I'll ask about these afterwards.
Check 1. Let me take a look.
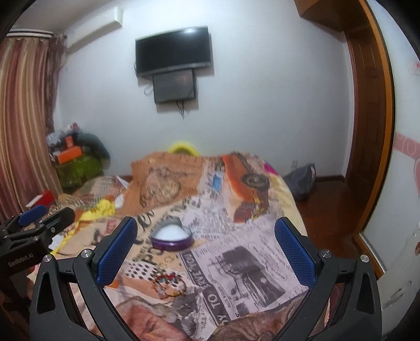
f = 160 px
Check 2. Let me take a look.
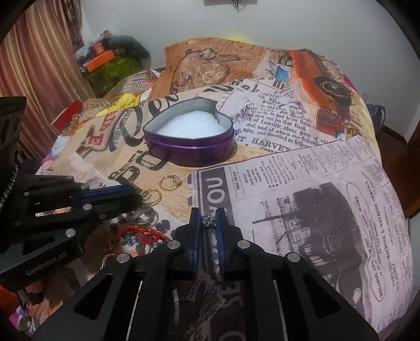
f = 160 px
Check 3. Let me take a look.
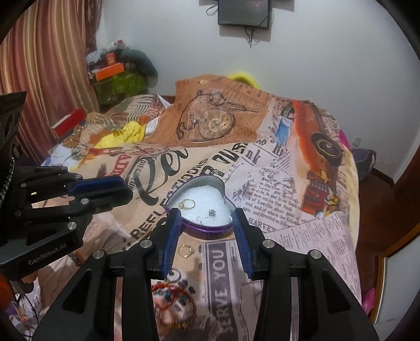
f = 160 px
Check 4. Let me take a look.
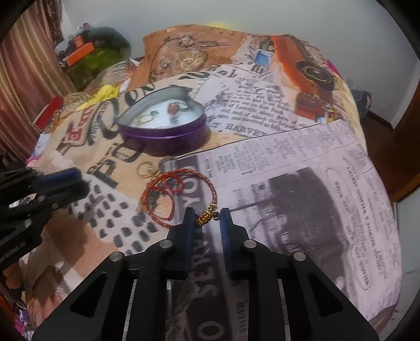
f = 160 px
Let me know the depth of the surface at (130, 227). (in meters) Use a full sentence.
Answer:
The z-distance from the camera to the surface at (130, 227) is 0.12 meters.
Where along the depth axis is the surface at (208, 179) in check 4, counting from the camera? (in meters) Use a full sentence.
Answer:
Relative to the camera, the surface at (208, 179) in check 4 sits at a depth of 0.15 meters.
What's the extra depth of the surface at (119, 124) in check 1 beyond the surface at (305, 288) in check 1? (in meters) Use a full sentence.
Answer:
The depth of the surface at (119, 124) in check 1 exceeds that of the surface at (305, 288) in check 1 by 1.34 meters.
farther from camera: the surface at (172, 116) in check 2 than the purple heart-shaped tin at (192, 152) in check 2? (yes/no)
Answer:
yes
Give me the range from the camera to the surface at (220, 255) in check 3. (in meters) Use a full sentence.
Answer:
The range from the camera to the surface at (220, 255) in check 3 is 0.20 meters.
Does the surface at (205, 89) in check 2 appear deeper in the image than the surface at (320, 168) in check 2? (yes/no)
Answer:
yes
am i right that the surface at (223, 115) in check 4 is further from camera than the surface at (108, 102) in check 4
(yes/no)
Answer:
no
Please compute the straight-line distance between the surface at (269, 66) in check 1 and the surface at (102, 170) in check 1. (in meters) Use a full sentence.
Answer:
A straight line from the surface at (269, 66) in check 1 to the surface at (102, 170) in check 1 would be 2.24 meters long.
